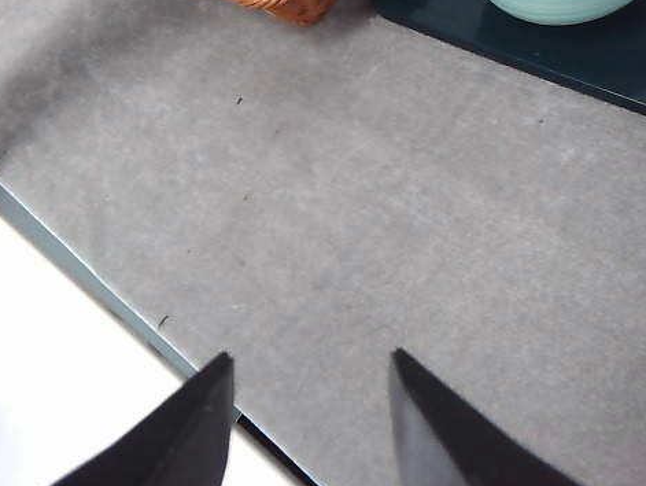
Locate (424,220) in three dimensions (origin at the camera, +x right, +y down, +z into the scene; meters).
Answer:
(0.057, -0.013, 0.345)

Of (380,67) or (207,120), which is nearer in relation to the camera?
(380,67)

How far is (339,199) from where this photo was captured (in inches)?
14.49

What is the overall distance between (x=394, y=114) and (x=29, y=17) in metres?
0.37

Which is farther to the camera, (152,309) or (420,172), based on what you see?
(152,309)

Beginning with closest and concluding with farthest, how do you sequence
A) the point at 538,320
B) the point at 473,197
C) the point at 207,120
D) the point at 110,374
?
1. the point at 538,320
2. the point at 473,197
3. the point at 110,374
4. the point at 207,120

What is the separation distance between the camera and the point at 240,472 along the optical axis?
0.33 meters

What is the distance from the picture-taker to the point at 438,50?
0.39 meters

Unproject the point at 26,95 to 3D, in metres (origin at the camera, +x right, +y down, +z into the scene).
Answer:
(-0.244, -0.122, 0.502)

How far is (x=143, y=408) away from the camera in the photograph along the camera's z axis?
362mm

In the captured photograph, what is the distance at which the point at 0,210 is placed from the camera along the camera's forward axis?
467 mm

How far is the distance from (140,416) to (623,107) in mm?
317

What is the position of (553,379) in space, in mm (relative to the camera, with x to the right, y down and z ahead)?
(108, 64, 295)

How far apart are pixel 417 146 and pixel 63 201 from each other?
257 mm

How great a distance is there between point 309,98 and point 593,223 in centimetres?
19.0

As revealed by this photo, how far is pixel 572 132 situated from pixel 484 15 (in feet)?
0.32

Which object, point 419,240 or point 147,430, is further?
point 419,240

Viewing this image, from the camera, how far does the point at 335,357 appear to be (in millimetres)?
334

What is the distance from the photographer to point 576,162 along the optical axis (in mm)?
329

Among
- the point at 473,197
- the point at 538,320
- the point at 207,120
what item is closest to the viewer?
the point at 538,320

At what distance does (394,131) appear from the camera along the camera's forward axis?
1.224ft

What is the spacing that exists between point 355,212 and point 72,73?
0.28m

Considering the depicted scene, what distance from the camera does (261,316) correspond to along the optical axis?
358 millimetres
